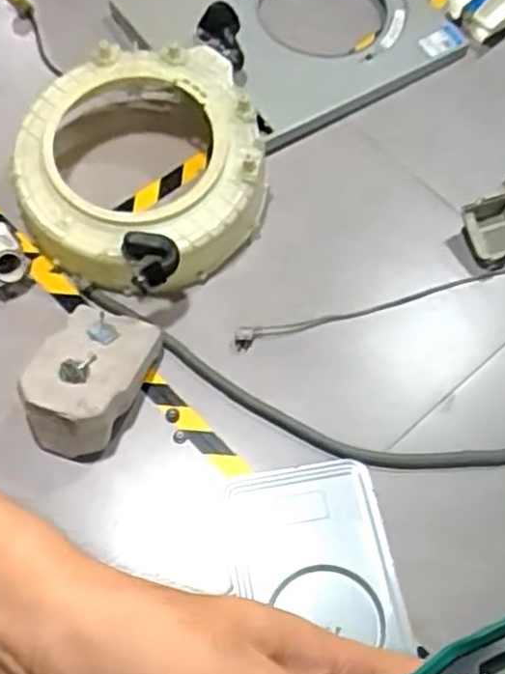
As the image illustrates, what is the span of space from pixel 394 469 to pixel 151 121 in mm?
1013

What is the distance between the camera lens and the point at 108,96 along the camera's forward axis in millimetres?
1805

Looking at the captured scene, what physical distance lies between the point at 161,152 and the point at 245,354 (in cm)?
56.9

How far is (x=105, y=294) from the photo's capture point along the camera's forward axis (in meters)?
1.578

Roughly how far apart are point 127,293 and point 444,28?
100.6cm

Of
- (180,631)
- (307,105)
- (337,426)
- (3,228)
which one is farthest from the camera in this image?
(307,105)

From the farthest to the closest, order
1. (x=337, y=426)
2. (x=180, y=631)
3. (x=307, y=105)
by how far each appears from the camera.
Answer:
(x=307, y=105), (x=337, y=426), (x=180, y=631)

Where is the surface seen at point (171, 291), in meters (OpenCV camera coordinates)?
(-0.172, -0.089, 1.575)

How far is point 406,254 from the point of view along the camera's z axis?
1.621 m

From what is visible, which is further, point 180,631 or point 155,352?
point 155,352

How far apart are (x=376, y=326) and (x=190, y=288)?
40.1 cm

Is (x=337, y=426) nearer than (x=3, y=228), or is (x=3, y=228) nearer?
(x=337, y=426)

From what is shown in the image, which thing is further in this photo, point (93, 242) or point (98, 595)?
point (93, 242)

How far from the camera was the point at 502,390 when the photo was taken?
1.477m

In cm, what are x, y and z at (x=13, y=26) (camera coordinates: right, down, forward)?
(-59.4, -74.9, 197.5)

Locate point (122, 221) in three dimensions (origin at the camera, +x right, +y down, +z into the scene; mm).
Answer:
(-260, -220, 1511)

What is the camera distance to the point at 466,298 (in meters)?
1.573

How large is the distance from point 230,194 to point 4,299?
0.527 meters

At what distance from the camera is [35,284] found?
61.94 inches

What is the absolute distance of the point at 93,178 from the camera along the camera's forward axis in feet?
5.951

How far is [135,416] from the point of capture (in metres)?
1.437

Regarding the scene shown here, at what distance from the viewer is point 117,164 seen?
1.797m

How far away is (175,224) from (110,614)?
1.366m
